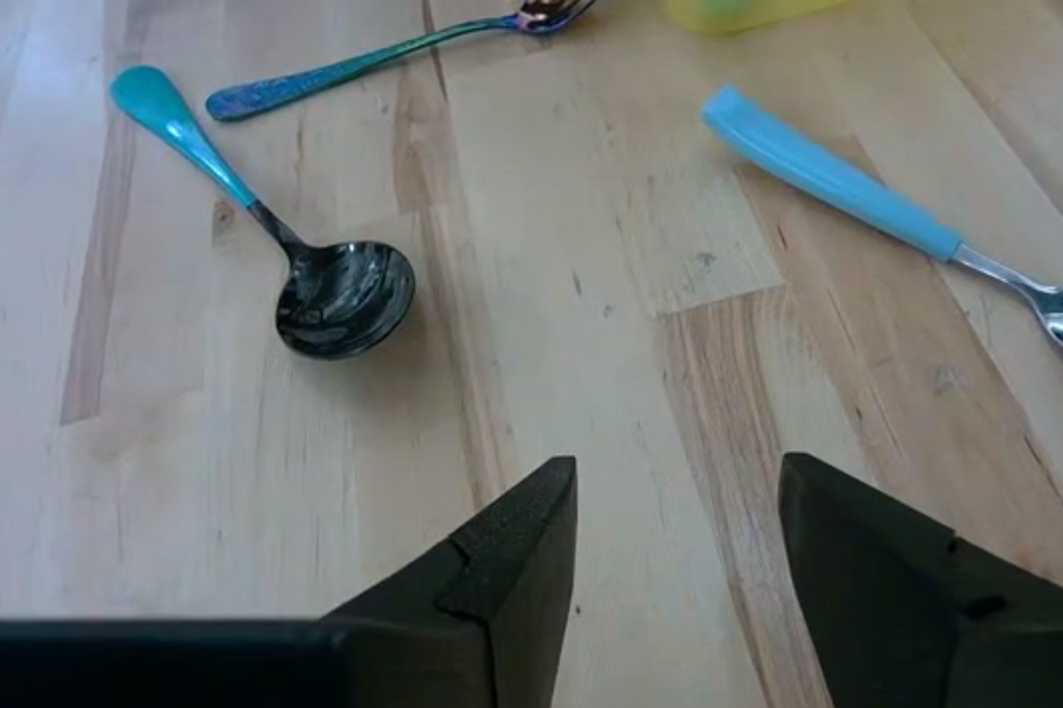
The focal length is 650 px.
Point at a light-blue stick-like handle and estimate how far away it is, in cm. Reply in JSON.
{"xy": [751, 131], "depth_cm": 20.2}
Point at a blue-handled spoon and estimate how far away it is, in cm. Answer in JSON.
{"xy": [349, 283], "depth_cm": 18.4}
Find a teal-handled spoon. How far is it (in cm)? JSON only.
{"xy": [225, 107], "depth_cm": 24.5}
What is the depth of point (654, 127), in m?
0.226
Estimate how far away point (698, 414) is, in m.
0.175
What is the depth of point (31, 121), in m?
0.255
